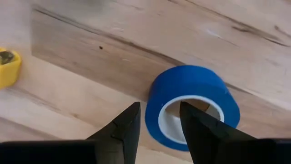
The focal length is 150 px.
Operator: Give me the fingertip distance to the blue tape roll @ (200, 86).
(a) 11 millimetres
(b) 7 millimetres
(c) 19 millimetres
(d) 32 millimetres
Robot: d
